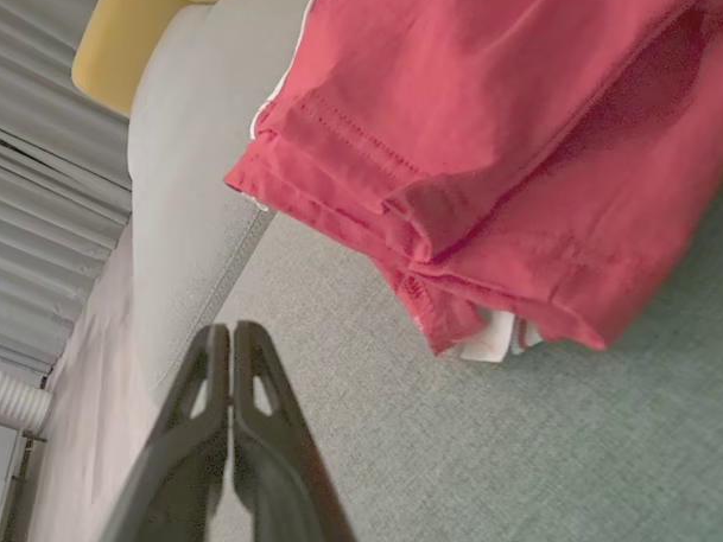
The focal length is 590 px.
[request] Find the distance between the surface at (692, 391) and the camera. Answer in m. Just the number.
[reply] 0.149
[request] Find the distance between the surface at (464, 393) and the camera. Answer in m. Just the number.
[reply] 0.193
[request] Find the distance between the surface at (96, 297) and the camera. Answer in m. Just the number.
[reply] 3.347
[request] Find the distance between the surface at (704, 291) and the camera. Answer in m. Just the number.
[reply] 0.156
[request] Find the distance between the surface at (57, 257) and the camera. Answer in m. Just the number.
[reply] 3.517
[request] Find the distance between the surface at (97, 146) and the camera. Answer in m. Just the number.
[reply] 3.370
